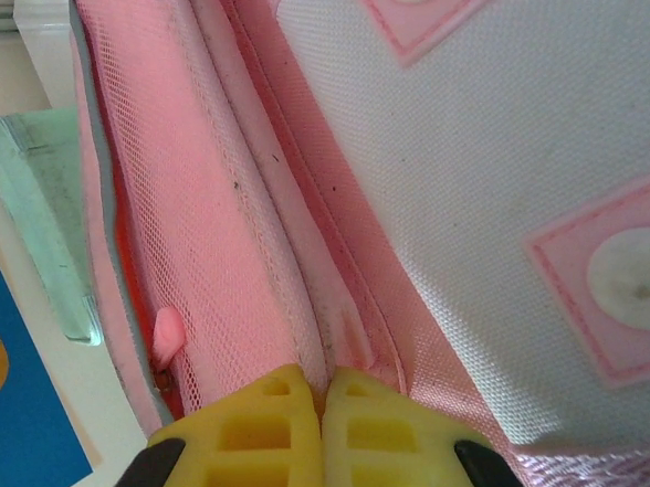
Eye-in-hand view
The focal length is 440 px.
Measured from the camera, the farther of the point at [6, 125] and the point at [379, 297] is the point at [6, 125].
The point at [80, 235] appears at a camera distance of 0.433m.
Of the point at [4, 223] and the point at [92, 314], the one farther from the camera is the point at [4, 223].
Seen from the camera, the point at [31, 99] lies at a depth of 0.623m.
The z-distance from the camera to the point at [54, 376] is 0.590m.
The estimated distance from the point at [31, 99] to the point at [379, 297] is 0.713m.
A straight line from the point at [92, 314] to the point at [54, 376] would be 0.236m long.
